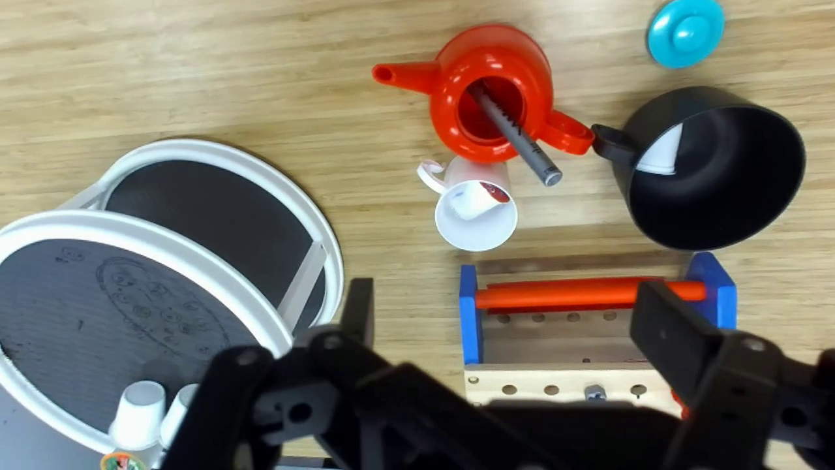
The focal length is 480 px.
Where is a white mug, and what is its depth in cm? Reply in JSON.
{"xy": [477, 213], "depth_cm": 45.8}
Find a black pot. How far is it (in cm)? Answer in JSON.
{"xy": [700, 207], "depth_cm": 44.7}
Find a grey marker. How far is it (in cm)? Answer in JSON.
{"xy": [531, 154], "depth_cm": 35.1}
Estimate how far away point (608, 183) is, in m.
0.486
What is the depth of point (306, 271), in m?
0.478
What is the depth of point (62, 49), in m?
0.482
